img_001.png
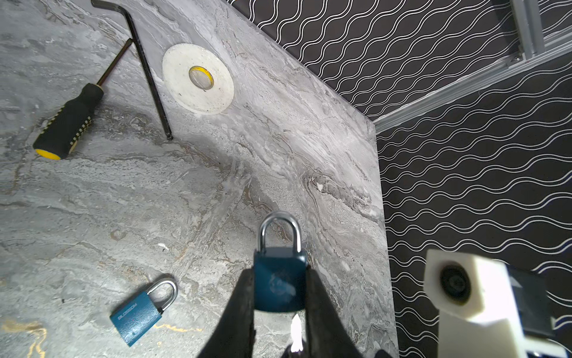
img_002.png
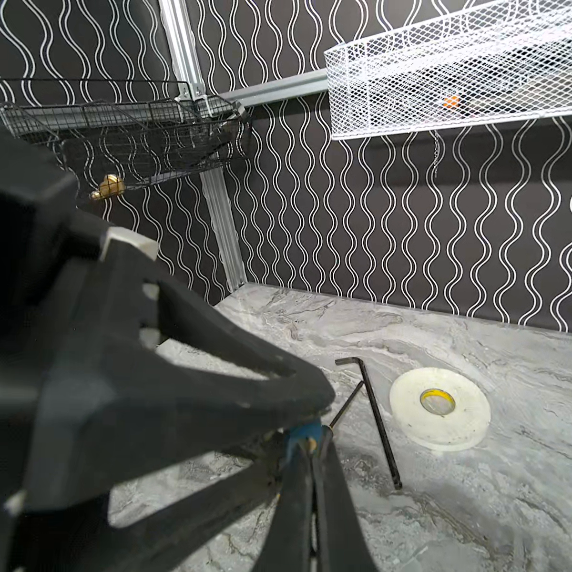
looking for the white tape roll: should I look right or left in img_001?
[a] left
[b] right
[a]
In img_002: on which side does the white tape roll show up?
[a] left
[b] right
[b]
